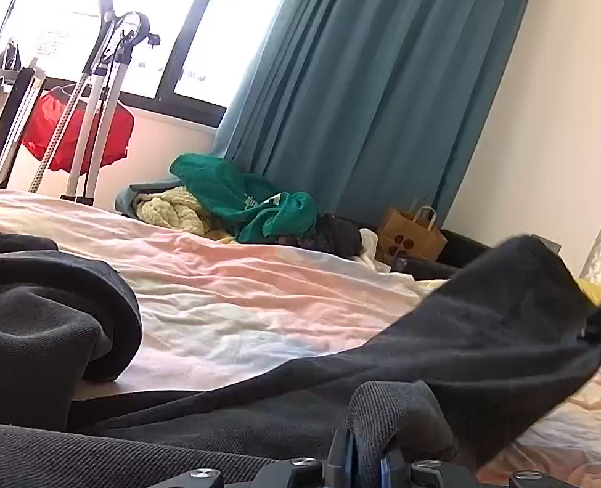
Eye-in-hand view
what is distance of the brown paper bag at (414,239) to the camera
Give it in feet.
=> 6.8 ft
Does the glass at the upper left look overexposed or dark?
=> Overexposed
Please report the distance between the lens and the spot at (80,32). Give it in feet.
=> 5.7 ft
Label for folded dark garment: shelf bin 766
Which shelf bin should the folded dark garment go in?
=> The folded dark garment should go in shelf bin 766.
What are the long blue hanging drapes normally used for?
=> Blocking light and giving privacy
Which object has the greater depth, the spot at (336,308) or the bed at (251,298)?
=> The spot at (336,308)
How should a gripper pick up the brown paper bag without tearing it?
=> Lift it gently by the handles
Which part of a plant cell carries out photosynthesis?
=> The chloroplast
